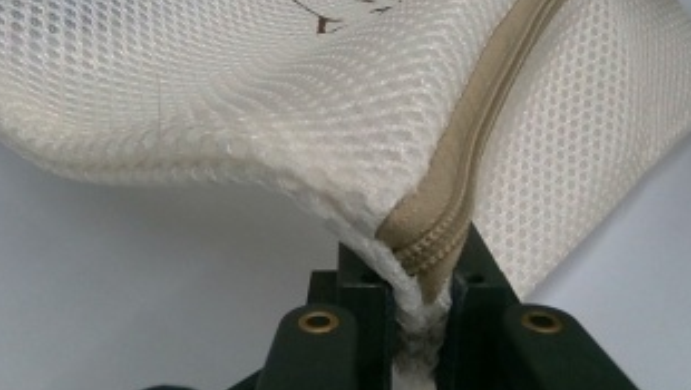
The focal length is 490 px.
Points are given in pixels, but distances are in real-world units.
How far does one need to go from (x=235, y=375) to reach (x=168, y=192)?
0.060m

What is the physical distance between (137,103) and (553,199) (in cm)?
11.8

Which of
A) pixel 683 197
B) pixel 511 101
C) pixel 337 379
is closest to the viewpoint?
pixel 337 379

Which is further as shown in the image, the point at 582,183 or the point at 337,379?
the point at 582,183

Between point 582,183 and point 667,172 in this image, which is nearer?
point 582,183

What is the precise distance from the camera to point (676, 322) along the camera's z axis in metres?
0.160

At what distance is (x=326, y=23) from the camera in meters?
0.203

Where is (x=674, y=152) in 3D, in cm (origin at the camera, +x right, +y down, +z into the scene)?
(15.0, -1.9, 21.8)

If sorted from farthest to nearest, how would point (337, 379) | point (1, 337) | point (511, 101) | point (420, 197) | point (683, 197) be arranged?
point (683, 197) → point (511, 101) → point (1, 337) → point (420, 197) → point (337, 379)

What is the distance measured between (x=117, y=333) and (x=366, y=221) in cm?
7.9

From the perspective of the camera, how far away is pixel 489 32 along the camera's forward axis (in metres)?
0.114

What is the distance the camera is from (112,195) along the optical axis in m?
0.139

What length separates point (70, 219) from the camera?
0.135 metres

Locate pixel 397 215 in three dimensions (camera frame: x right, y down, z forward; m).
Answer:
(0.008, 0.003, 0.077)

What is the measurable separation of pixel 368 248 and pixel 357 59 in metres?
0.041

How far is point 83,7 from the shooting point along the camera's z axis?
5.74 inches

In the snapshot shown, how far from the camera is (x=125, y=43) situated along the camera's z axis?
0.151 m

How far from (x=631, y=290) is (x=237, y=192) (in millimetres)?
138

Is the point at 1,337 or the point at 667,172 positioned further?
the point at 667,172

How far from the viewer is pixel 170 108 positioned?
134 mm

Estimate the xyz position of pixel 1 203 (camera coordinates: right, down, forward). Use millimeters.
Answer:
(-94, 3, 133)

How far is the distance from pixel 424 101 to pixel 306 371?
0.053m

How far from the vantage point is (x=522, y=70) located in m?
0.137
